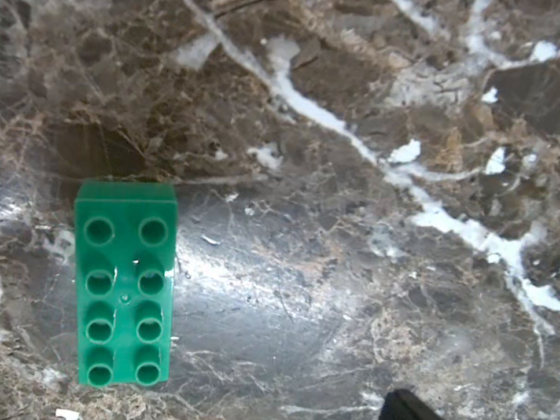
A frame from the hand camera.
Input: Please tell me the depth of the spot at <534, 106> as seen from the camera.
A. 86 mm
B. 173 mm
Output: B. 173 mm
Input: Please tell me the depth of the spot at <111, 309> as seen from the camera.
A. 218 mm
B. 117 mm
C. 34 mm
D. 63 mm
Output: B. 117 mm
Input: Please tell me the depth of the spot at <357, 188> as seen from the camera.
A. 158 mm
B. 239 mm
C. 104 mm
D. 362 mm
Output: A. 158 mm
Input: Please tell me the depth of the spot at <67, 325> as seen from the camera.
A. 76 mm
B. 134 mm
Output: B. 134 mm
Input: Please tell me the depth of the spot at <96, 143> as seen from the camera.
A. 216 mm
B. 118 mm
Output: B. 118 mm
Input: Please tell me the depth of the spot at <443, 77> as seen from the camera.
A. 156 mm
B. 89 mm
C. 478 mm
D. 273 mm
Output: A. 156 mm
